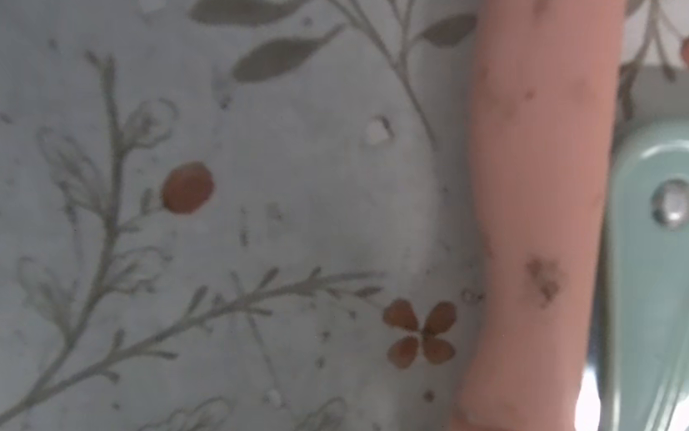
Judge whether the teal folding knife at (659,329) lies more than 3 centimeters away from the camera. Yes.
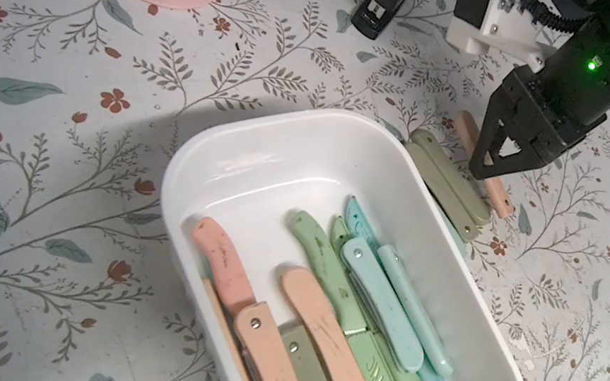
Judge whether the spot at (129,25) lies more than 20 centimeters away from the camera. Yes.
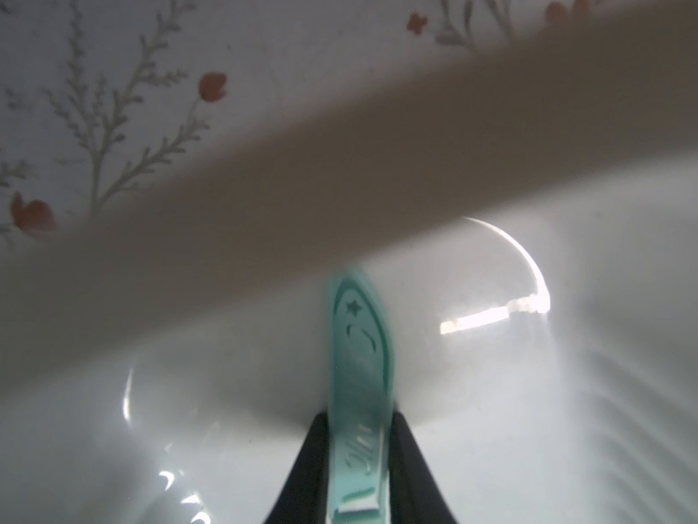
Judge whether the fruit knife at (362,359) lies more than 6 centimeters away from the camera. Yes.
